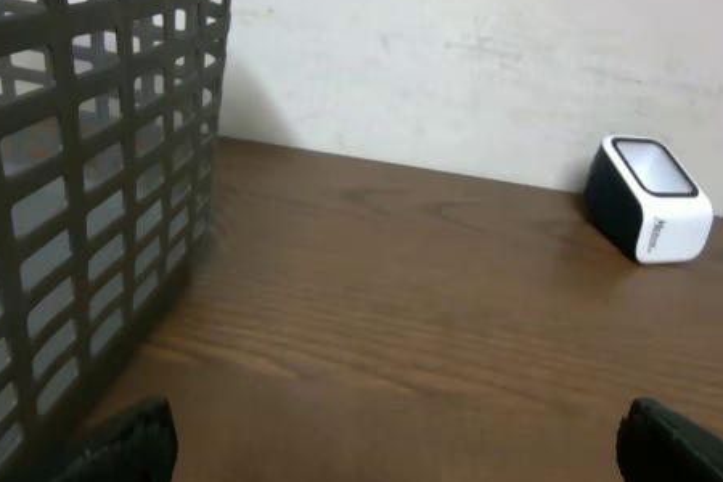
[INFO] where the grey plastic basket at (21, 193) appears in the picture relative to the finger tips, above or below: above
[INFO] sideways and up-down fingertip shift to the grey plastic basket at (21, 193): 0.118m left and 0.014m up
